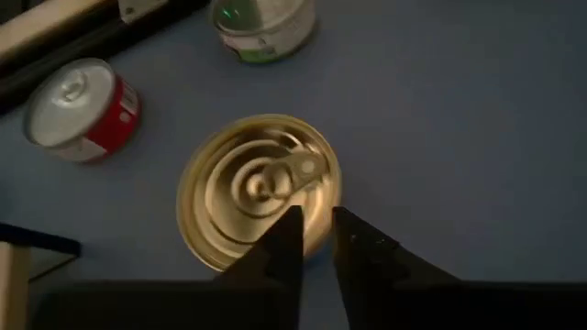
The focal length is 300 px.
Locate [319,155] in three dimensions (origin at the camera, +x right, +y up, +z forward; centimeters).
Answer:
(1.2, 0.6, 14.3)

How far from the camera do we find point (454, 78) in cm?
19.1

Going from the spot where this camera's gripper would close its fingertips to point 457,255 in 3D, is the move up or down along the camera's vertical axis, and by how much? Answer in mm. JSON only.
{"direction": "down", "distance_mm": 26}

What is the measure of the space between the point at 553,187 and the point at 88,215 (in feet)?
0.98

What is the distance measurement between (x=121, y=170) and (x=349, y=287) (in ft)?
0.71

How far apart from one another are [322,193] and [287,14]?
5.70 inches

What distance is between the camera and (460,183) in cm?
16.4

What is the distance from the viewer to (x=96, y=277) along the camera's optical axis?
0.20 m

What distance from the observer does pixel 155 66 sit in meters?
0.27

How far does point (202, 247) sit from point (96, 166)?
16.3cm

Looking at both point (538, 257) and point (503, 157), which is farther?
point (503, 157)

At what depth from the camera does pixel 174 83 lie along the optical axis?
0.26m

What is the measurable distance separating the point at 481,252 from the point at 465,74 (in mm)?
112

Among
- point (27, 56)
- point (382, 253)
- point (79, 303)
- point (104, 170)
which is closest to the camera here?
point (79, 303)

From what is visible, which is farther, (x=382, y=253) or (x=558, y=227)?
(x=558, y=227)

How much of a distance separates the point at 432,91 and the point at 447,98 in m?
0.01

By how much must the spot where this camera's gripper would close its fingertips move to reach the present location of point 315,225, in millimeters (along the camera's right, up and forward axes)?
(-2, -7, 21)

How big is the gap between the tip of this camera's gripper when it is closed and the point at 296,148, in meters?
0.05

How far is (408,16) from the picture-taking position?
22.2 cm

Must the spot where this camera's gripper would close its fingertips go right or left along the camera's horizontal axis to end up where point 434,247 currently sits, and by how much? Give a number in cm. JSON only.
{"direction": "right", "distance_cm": 6.3}

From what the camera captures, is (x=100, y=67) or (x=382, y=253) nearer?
(x=382, y=253)

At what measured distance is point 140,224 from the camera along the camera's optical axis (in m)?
0.21

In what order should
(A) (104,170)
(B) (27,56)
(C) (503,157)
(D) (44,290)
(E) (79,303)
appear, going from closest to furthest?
1. (E) (79,303)
2. (C) (503,157)
3. (D) (44,290)
4. (A) (104,170)
5. (B) (27,56)

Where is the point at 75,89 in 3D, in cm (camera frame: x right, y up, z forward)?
(-17.7, 6.3, 23.6)

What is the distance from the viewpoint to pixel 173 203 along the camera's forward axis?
0.21 m

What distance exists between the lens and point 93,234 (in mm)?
214

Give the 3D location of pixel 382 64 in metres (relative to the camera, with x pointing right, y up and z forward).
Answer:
(0.061, 0.073, 0.210)
